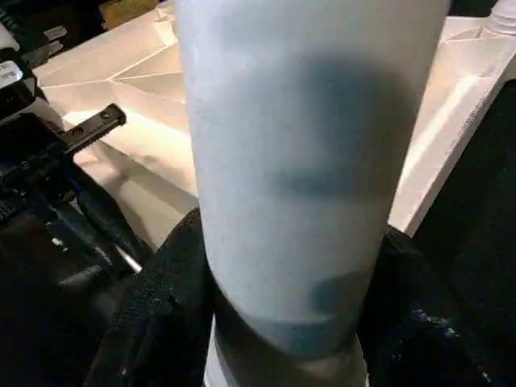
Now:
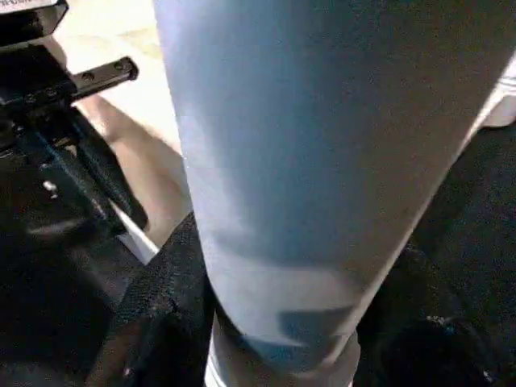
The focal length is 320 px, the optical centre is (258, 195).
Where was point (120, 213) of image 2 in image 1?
[125, 255]
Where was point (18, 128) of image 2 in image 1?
[22, 193]
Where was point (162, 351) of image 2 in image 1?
on the gripper
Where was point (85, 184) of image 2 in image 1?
[87, 234]
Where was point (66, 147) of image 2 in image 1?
[70, 202]
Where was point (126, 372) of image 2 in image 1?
on the gripper
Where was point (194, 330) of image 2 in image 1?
on the gripper
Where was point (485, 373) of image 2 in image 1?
on the gripper
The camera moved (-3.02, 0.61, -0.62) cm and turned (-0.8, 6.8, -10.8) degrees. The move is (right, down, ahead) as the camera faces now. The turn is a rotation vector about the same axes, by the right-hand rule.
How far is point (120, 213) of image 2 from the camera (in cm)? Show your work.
Match in image 1: (125, 255)
Lens distortion: small
Corrected for the turn = (125, 255) rotated by (0.8, -6.8, 10.8) degrees = (69, 223)
Shift in x = 69 − 120 = -51 px
Pixels from centre = 69 − 258 = -189 px
Depth = (focal length × move right − pixels from centre × move ahead) ÷ shift = (320 × (-3.02) − (-189) × (-0.62)) ÷ (-51) = (-966.4 − 117.18) ÷ (-51) = -1083.58 ÷ (-51) = 21.2 cm
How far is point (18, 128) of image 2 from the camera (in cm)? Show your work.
Match in image 1: (22, 193)
Lens distortion: small
Corrected for the turn = (22, 193) rotated by (0.8, -6.8, 10.8) degrees = (-37, 135)
Shift in x = -37 − 18 = -55 px
Pixels from centre = -37 − 258 = -295 px
Depth = (focal length × move right − pixels from centre × move ahead) ÷ shift = (320 × (-3.02) − (-295) × (-0.62)) ÷ (-55) = (-966.4 − 182.9) ÷ (-55) = -1149.3 ÷ (-55) = 20.9 cm
